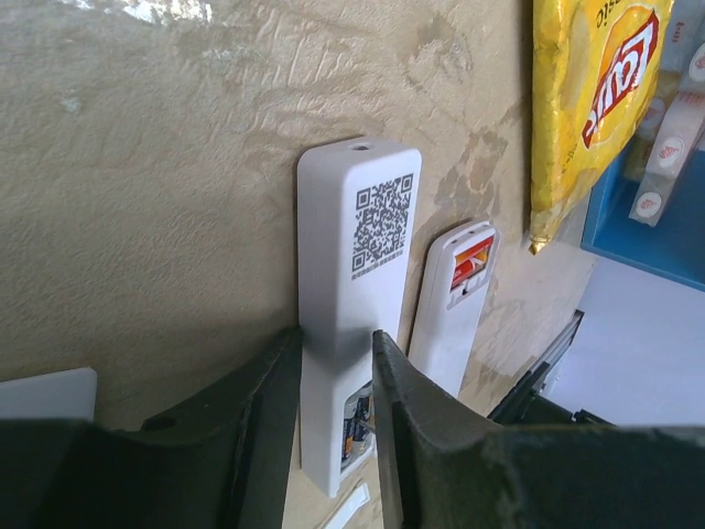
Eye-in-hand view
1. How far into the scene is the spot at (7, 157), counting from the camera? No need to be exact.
7 cm, roughly.
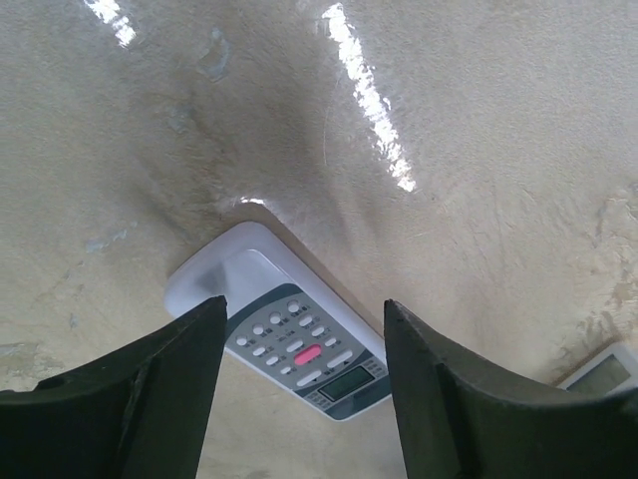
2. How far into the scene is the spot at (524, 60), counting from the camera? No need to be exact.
14 cm, roughly.
